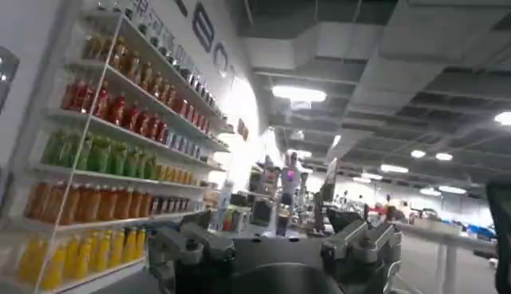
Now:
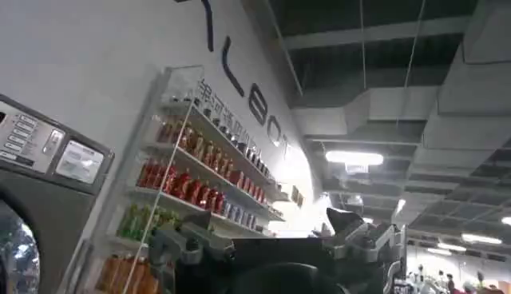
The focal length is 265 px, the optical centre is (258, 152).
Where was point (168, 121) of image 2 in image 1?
[93, 34]
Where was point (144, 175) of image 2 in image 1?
[68, 96]
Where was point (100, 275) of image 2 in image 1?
[27, 203]
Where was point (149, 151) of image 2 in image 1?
[73, 69]
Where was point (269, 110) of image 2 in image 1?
[216, 36]
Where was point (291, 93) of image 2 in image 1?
[240, 18]
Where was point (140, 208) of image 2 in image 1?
[69, 133]
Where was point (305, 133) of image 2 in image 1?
[253, 65]
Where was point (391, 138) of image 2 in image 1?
[335, 76]
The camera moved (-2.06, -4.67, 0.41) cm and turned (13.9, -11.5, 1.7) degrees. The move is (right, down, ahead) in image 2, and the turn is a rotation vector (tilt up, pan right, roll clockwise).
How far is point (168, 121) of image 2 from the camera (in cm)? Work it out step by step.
Match in image 1: (93, 34)
Lens distortion: small
With the camera's turn undone = (93, 34) rotated by (-13.9, 11.5, -1.7) degrees = (166, 115)
Disparity in y = 115 - 121 = -6 px, too small to triangulate
Estimated depth ≈ 199.4 cm
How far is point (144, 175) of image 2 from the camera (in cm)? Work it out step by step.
Match in image 1: (68, 96)
Lens distortion: small
With the camera's turn undone = (68, 96) rotated by (-13.9, 11.5, -1.7) degrees = (141, 168)
Disparity in y = 168 - 175 = -7 px, too small to triangulate
Estimated depth ≈ 180.1 cm
